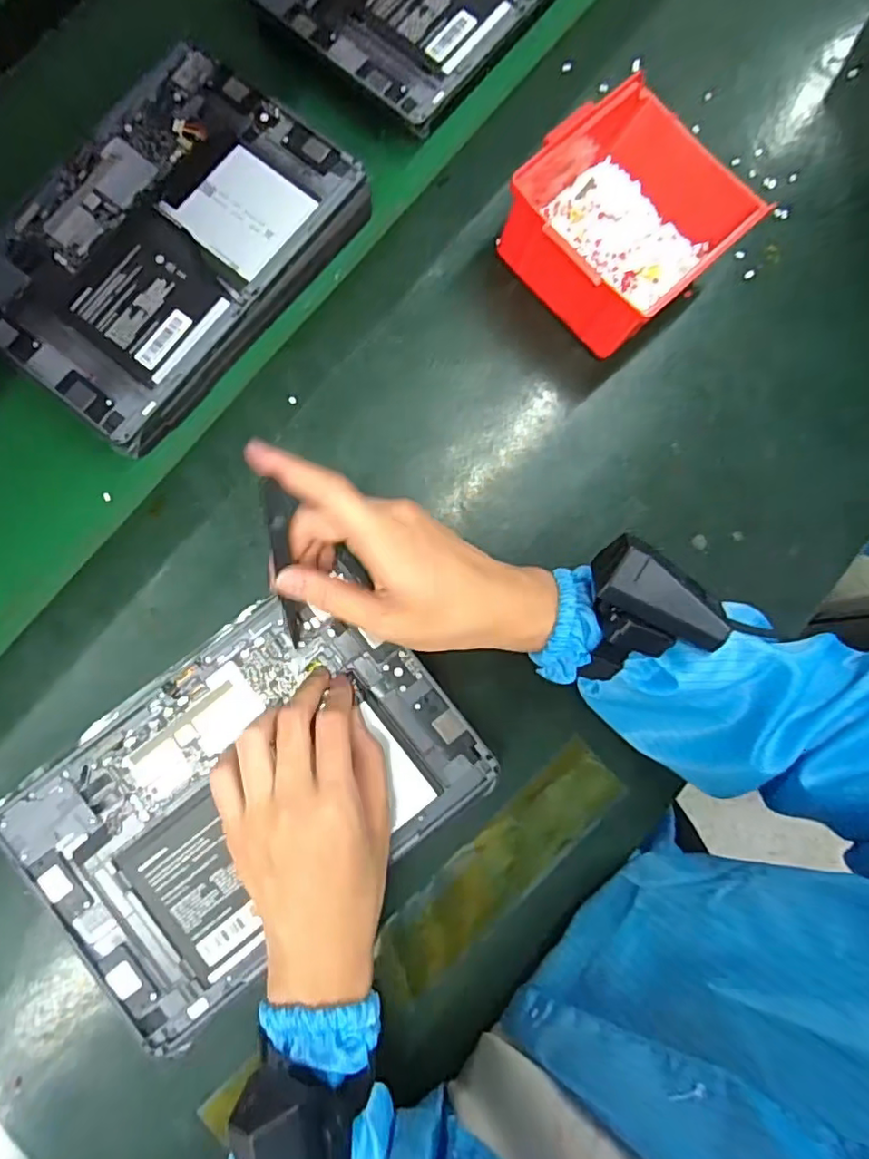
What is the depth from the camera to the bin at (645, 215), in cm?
39.4
